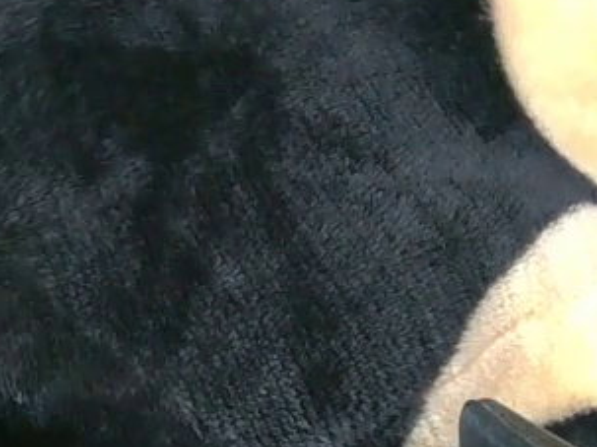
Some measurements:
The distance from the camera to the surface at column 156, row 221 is 153 millimetres.
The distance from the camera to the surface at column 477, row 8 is 170 millimetres.
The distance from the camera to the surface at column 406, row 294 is 153 millimetres.
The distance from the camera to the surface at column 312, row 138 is 157 millimetres.
